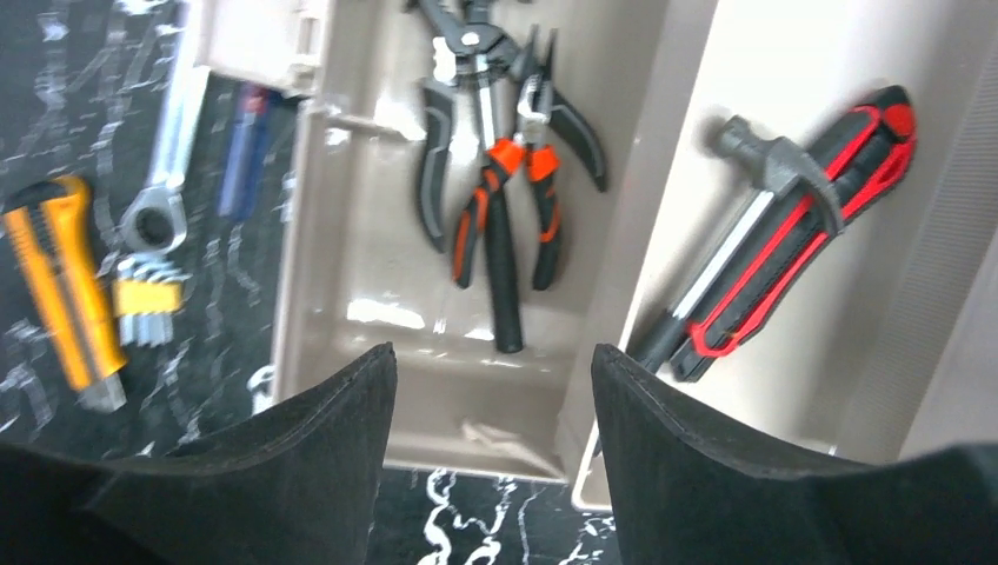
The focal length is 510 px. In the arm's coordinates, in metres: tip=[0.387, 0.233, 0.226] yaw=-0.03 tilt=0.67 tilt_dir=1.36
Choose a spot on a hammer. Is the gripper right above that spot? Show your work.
Hammer: at (784, 170)
Spot straight below the gripper: (453, 255)
Error right in the image ≈ 0.131 m
Error up in the image ≈ 0.052 m
Image right, in the arm's axes = (cos(yaw), sin(yaw)) = (cos(-0.03), sin(-0.03)) = (1.000, -0.030)
Image up, in the arm's axes = (-sin(yaw), cos(yaw)) = (0.030, 1.000)
Move = error right * image right + error up * image up = 0.131 * (1.000, -0.030) + 0.052 * (0.030, 1.000) = (0.133, 0.048) m
New position = tip + move = (0.387, 0.233) + (0.133, 0.048) = (0.520, 0.281) m
Distance to move = sqrt(0.133^2 + 0.048^2) = 0.141 m
Lined up (within 0.02 m)? 0.141 >= 0.02, so no
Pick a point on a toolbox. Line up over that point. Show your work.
Toolbox: at (850, 379)
Spot straight below the gripper: (453, 255)
Error right in the image ≈ 0.202 m
Error up in the image ≈ -0.056 m
Image right, in the arm's axes = (cos(yaw), sin(yaw)) = (cos(-0.03), sin(-0.03)) = (1.000, -0.030)
Image up, in the arm's axes = (-sin(yaw), cos(yaw)) = (0.030, 1.000)
Move = error right * image right + error up * image up = 0.202 * (1.000, -0.030) + (-0.056) * (0.030, 1.000) = (0.200, -0.062) m
New position = tip + move = (0.387, 0.233) + (0.200, -0.062) = (0.587, 0.171) m
Distance to move = sqrt(0.200^2 + (-0.062)^2) = 0.209 m
Lined up before moving (within 0.02 m)? 0.209 >= 0.02, so no
